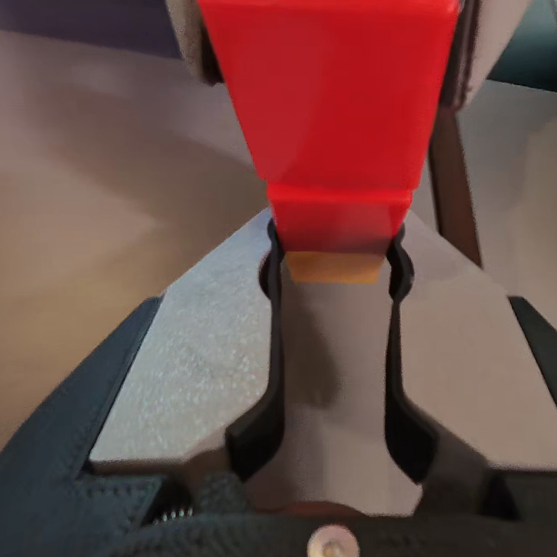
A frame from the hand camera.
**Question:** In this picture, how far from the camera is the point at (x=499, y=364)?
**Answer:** 0.074 metres

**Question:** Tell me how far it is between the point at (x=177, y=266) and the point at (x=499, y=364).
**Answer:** 0.129 metres

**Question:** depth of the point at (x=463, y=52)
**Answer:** 0.059 metres

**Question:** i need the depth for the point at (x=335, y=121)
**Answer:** 0.070 metres

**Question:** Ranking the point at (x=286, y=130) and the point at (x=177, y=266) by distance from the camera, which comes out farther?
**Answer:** the point at (x=177, y=266)

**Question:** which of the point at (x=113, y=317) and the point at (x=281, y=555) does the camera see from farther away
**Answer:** the point at (x=113, y=317)

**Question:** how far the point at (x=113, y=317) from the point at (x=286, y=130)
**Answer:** 0.116 metres

